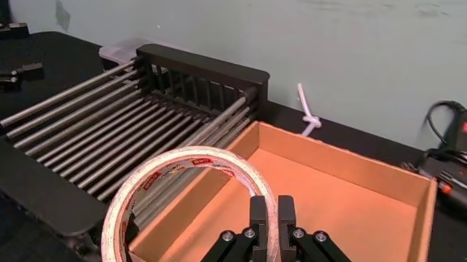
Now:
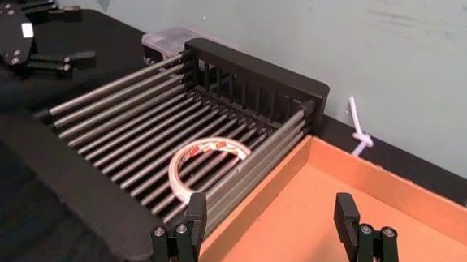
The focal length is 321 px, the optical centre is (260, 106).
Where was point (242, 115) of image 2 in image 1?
[197, 111]
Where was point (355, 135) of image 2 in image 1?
[304, 118]
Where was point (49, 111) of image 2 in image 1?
[0, 123]
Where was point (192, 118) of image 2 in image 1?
[149, 118]
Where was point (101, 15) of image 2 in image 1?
[62, 35]
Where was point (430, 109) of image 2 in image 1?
[367, 85]
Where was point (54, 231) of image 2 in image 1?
[12, 235]
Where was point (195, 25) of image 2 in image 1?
[153, 35]
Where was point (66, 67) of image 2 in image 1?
[13, 79]
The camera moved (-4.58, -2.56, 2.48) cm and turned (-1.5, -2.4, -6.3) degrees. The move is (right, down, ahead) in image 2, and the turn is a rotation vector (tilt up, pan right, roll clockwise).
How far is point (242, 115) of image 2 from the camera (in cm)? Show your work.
In image 1: (197, 111)
Lens distortion: small
Without the rotation = (197, 111) rotated by (1.5, 2.4, 6.3) degrees = (211, 96)
Shift in x = 211 - 242 = -31 px
Pixels from centre = 211 - 260 = -49 px
Depth = (focal length · move right - pixels from centre · move ahead) / shift = (321 · (-4.58) - (-49) · 2.48) / (-31) = (-1470.18 - (-121.52)) / (-31) = -1348.66 / (-31) = 43.5 cm
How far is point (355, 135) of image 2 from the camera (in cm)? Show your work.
In image 1: (304, 118)
Lens distortion: small
Without the rotation = (304, 118) rotated by (1.5, 2.4, 6.3) degrees = (317, 115)
Shift in x = 317 - 355 = -38 px
Pixels from centre = 317 - 260 = 57 px
Depth = (focal length · move right - pixels from centre · move ahead) / shift = (321 · (-4.58) - 57 · 2.48) / (-38) = (-1470.18 - 141.36) / (-38) = -1611.54 / (-38) = 42.4 cm
